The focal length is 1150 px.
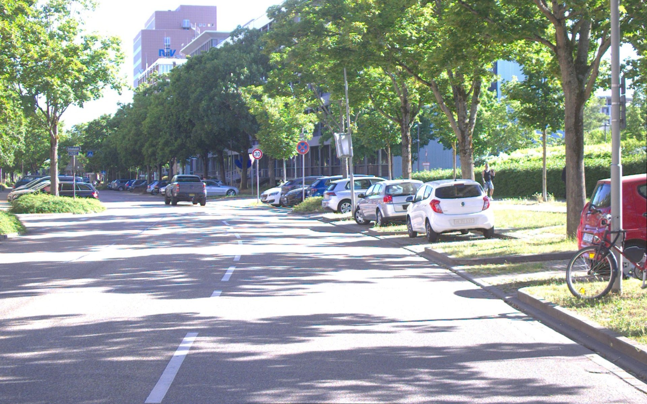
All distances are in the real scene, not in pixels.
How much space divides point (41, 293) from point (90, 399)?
8605 mm

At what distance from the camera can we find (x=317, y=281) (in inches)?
684

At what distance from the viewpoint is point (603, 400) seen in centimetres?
815

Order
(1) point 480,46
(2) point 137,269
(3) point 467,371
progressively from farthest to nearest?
(1) point 480,46 > (2) point 137,269 > (3) point 467,371

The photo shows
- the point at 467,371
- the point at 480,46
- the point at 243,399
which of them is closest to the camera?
the point at 243,399

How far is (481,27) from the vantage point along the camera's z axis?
24.7 metres

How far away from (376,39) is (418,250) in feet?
25.2

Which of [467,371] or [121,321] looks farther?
[121,321]

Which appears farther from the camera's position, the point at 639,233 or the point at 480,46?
the point at 480,46

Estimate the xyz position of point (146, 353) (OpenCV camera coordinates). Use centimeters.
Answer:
(-154, 136, 1017)

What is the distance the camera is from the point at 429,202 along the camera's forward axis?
28.9m

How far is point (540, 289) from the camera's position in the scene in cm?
1496

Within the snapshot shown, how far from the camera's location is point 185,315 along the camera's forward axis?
12984 millimetres

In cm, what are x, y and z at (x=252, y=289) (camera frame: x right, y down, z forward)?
(-97, 128, 1639)

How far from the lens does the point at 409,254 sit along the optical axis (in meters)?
24.2

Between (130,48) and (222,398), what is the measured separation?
49358 millimetres

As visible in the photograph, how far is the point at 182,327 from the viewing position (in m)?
12.0

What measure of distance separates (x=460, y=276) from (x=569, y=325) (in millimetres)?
6502

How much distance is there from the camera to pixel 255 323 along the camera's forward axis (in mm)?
12364

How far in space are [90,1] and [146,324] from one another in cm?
4615

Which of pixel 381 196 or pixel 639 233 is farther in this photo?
pixel 381 196

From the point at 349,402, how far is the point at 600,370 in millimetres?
2549

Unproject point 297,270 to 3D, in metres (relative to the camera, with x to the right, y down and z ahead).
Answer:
(-0.41, 1.23, 19.64)
